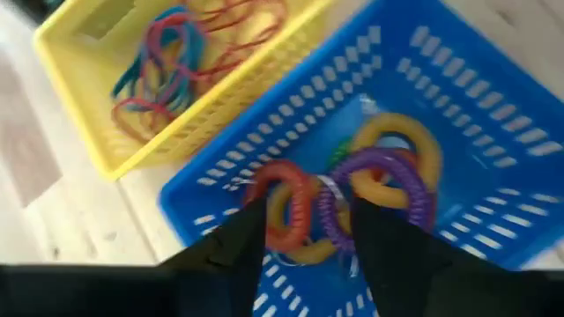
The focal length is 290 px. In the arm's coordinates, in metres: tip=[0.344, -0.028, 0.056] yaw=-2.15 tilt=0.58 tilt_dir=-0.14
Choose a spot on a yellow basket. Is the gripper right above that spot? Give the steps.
Yellow basket: pixel (89, 36)
Spot straight below the gripper: (323, 208)
Error right in the image: about -0.150 m
Error up in the image: about 0.111 m
Image right, in the arm's axes = (cos(yaw), sin(yaw)) = (cos(-2.15), sin(-2.15)) = (-0.547, -0.837)
Image up, in the arm's axes = (-sin(yaw), cos(yaw)) = (0.837, -0.547)
Move = error right * image right + error up * image up = -0.150 * (-0.547, -0.837) + 0.111 * (0.837, -0.547) = (0.175, 0.065) m
Goal = tip + move = (0.344, -0.028) + (0.175, 0.065) = (0.519, 0.037) m
Distance to move = sqrt(0.175^2 + 0.065^2) = 0.187 m
Lined up (within 0.02 m)? 0.187 >= 0.02, so no
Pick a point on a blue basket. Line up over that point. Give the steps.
Blue basket: pixel (406, 57)
Spot straight below the gripper: (323, 208)
Error right in the image: about 0.045 m
Error up in the image: about 0.078 m
Image right, in the arm's axes = (cos(yaw), sin(yaw)) = (cos(-2.15), sin(-2.15)) = (-0.547, -0.837)
Image up, in the arm's axes = (-sin(yaw), cos(yaw)) = (0.837, -0.547)
Move = error right * image right + error up * image up = 0.045 * (-0.547, -0.837) + 0.078 * (0.837, -0.547) = (0.041, -0.080) m
Goal = tip + move = (0.344, -0.028) + (0.041, -0.080) = (0.385, -0.108) m
Distance to move = sqrt(0.041^2 + (-0.080)^2) = 0.090 m
Lined up already (within 0.02 m)? 0.090 >= 0.02, so no
